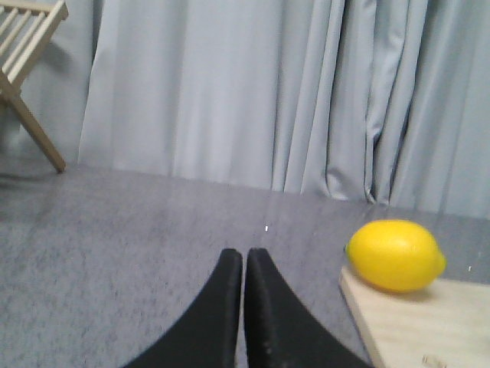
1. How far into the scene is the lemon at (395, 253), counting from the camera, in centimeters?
35.4 cm.
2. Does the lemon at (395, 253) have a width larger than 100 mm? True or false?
False.
